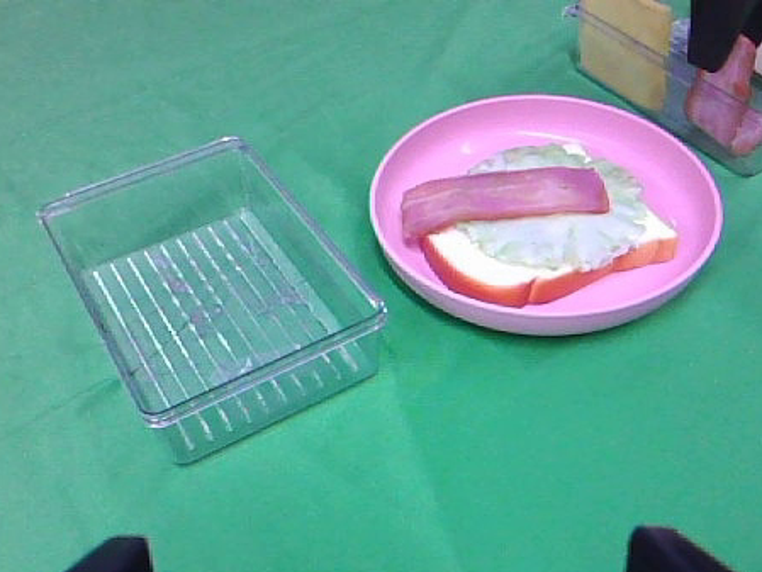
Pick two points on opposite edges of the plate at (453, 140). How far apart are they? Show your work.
Physical span ≈ 20.7 cm
Opposite edges: (370, 214), (722, 214)
Apparent span = 722 − 370 = 352 px
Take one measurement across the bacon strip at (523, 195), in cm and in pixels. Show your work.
Physical span ≈ 12.4 cm
Opposite edges: (402, 215), (603, 182)
Apparent span = √((603 − 402)² + (215 − 182)²) = 204 px
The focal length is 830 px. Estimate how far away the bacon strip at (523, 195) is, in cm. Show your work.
Distance from the camera = focal length × physical span ÷ apparent span = 830 × 12.4 ÷ 204 = 50.5 cm
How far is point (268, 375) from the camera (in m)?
0.41
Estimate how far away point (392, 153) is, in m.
0.54
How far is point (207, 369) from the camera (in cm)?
47.2
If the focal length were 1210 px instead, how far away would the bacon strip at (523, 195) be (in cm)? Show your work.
Distance from the camera = focal length × physical span ÷ apparent span = 1210 × 12.4 ÷ 204 = 73.5 cm
